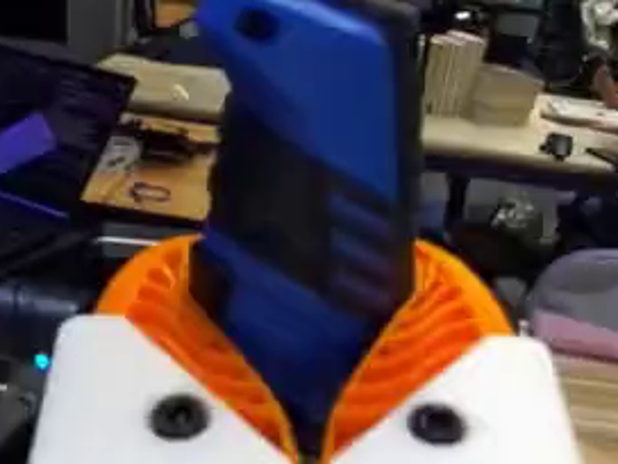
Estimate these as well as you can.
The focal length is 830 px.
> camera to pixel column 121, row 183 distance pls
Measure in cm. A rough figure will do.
Its depth is about 140 cm.
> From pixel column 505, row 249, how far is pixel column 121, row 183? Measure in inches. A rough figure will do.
I get 66 in.
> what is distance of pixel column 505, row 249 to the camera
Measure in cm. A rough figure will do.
Maybe 277 cm.
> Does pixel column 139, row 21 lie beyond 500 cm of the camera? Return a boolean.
False
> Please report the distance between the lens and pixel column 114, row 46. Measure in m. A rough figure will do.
Pixel column 114, row 46 sits about 2.74 m away.
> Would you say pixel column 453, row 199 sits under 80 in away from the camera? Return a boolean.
False
